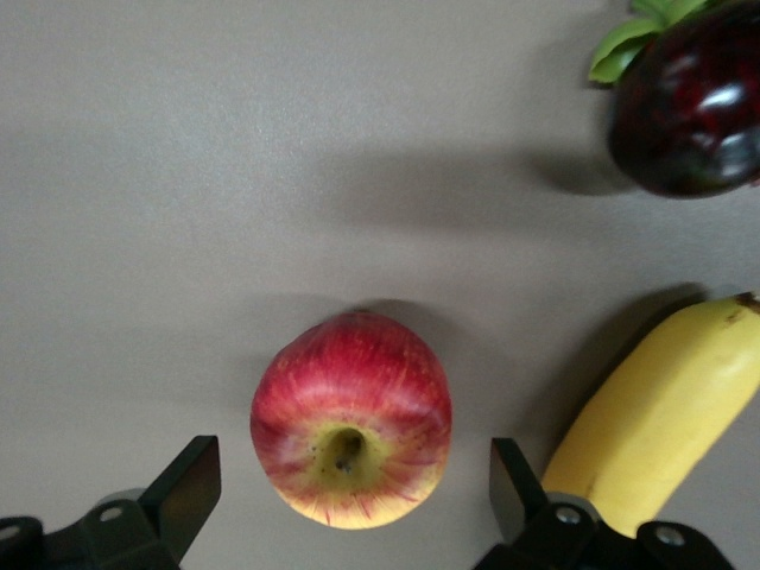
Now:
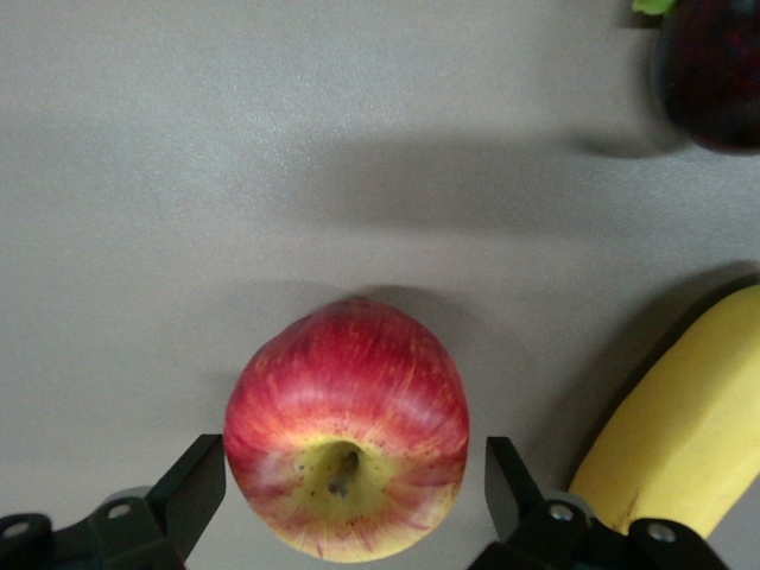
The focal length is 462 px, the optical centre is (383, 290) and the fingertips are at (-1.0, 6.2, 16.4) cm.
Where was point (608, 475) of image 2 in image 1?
[573, 464]
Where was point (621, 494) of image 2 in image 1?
[582, 479]
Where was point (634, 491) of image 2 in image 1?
[592, 477]
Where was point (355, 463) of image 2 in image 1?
[357, 446]
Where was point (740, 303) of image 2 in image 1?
[682, 319]
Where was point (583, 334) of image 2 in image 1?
[555, 343]
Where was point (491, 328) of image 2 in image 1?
[475, 337]
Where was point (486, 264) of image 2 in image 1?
[471, 282]
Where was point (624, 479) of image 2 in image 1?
[585, 467]
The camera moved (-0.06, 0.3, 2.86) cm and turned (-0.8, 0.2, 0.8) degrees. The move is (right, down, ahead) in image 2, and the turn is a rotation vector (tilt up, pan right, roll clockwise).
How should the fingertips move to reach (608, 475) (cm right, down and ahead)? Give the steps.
Match in image 1: (573, 464)
Lens distortion: small
Without the rotation = (573, 464) rotated by (0.8, -0.2, -0.8) degrees = (573, 454)
Shift in x = 573 - 608 = -35 px
Pixels from centre = 573 - 383 = 190 px
Depth = (focal length * move right - pixels from centre * move ahead) / shift = (462 * (-0.06) - 190 * 2.86) / (-35) = (-27.72 - 543.4) / (-35) = -571.12 / (-35) = 16.3 cm
Right of the camera = (x - centre x) * depth / focal length = (608 - 383) * 16.3 / 462 = 7.9 cm
Down from the camera = (y - centre y) * depth / focal length = (475 - 290) * 16.3 / 462 = 6.5 cm
Offset = (right, down, depth) - fingertips = (7.9, 6.5, 16.3) - (-1.0, 6.2, 16.4) = (8.9, 0.3, -0.1) cm
Is that point where the fingertips would close? no
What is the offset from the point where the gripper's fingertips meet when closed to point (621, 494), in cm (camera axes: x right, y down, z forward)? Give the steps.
Match in image 1: (582, 479)
Lens distortion: small
Without the rotation = (582, 479) rotated by (0.8, -0.2, -0.8) degrees = (582, 468)
Shift in x = 582 - 621 = -39 px
Pixels from centre = 582 - 383 = 199 px
Depth = (focal length * move right - pixels from centre * move ahead) / shift = (462 * (-0.06) - 199 * 2.86) / (-39) = (-27.72 - 569.14) / (-39) = -596.86 / (-39) = 15.3 cm
Right of the camera: about 8.0 cm
Down from the camera: about 6.9 cm
Offset = (right, down, depth) - fingertips = (8.0, 6.9, 15.3) - (-1.0, 6.2, 16.4) = (9.0, 0.7, -1.1) cm
Is that point where the fingertips would close? no
